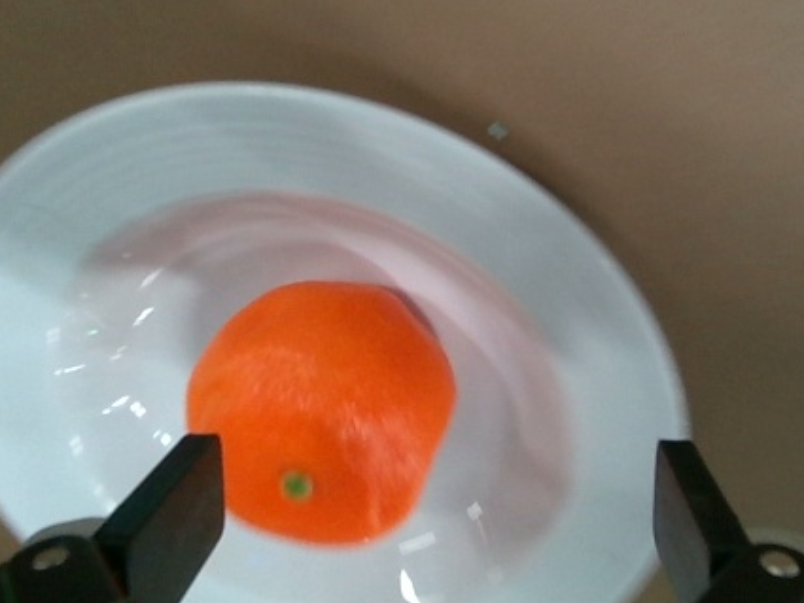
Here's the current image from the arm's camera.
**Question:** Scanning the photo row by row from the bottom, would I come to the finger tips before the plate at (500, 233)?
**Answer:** Yes.

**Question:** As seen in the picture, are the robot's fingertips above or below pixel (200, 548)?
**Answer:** Above.

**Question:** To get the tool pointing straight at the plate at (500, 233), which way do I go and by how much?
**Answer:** Right: 0.5 inches, up: 2.1 inches.

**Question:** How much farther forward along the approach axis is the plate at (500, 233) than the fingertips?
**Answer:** Approximately 0.9 inches.

